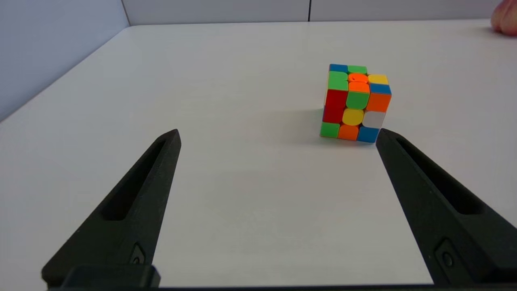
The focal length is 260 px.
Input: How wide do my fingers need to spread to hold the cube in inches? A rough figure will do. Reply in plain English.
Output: The cube has a width of 2 inches.
